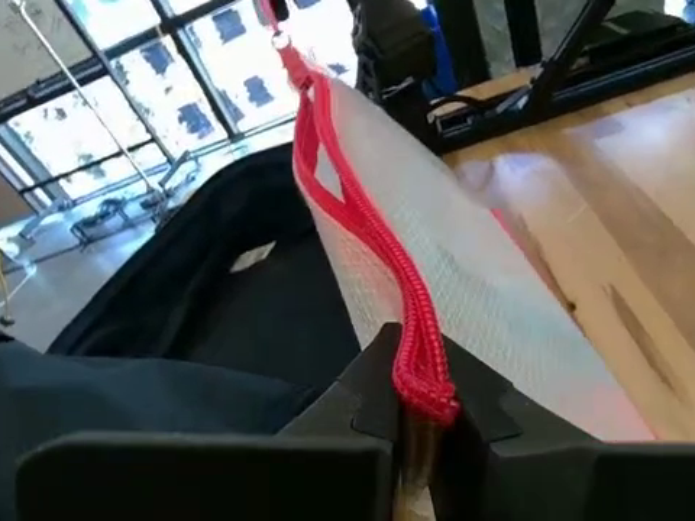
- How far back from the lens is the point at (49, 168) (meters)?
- 3.2 meters
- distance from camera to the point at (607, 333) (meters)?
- 0.3 meters
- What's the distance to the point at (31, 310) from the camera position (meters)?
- 2.6 meters
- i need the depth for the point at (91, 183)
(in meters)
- 3.3 meters
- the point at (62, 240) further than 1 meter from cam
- Yes
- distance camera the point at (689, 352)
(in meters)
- 0.3 meters
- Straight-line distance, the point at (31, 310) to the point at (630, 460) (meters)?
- 3.1 meters
